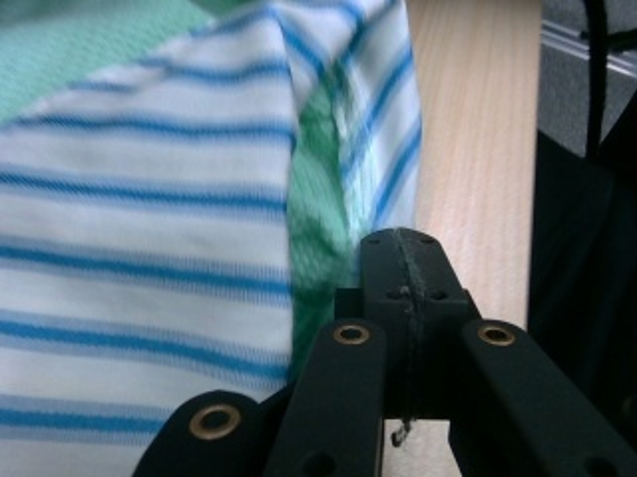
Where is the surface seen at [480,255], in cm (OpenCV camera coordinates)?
(5.1, 0.5, 13.1)

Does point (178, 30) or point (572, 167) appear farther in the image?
point (572, 167)

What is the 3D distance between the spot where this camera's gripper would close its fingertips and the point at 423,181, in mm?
39

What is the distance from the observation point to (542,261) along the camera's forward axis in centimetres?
22.8

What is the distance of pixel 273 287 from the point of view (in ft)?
0.309

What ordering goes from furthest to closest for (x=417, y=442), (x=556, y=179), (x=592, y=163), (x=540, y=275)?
(x=592, y=163)
(x=556, y=179)
(x=540, y=275)
(x=417, y=442)

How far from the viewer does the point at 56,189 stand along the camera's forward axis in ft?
0.392

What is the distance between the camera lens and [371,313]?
0.249 feet

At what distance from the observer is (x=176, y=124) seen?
0.109 meters

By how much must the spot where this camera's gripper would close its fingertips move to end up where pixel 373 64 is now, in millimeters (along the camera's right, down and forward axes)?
(-3, -63, 23)

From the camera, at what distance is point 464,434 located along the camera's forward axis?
7.0cm

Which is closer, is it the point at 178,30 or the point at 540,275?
the point at 178,30

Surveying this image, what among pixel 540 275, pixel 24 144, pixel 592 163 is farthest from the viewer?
pixel 592 163

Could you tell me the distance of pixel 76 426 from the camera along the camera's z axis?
10.3 cm

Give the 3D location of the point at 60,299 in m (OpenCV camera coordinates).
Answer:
(-0.062, 0.015, 0.111)

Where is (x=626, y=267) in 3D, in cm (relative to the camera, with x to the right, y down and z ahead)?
(16.7, 1.6, 22.0)

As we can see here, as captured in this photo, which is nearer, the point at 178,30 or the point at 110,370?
the point at 110,370

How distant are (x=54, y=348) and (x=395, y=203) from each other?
8.9 centimetres

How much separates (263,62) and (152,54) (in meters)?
0.039

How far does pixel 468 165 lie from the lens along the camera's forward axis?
14.3 cm

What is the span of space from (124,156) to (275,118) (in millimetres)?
38

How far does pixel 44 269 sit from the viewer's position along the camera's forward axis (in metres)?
0.113

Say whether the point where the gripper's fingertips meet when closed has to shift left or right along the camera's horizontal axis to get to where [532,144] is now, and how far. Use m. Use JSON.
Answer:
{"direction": "right", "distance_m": 0.058}

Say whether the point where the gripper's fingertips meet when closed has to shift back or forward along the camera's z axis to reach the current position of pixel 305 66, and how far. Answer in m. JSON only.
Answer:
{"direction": "forward", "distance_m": 0.021}

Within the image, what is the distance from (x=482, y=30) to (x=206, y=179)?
13.3 cm

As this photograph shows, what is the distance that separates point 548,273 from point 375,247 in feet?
0.562

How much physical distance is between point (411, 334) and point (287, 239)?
36 mm
